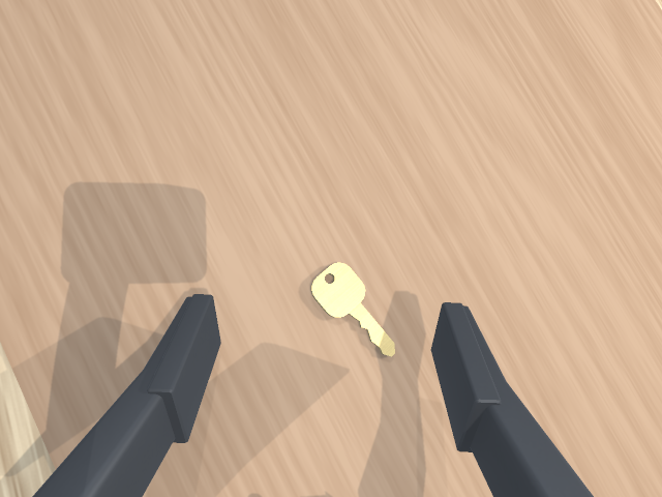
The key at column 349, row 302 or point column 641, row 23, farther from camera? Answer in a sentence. The farther one is point column 641, row 23.
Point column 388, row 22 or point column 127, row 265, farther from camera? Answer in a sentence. The farther one is point column 388, row 22.
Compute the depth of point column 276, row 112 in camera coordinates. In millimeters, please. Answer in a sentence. It's about 165 mm away.
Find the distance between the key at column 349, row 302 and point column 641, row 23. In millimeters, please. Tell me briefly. Around 235 mm, point to point.
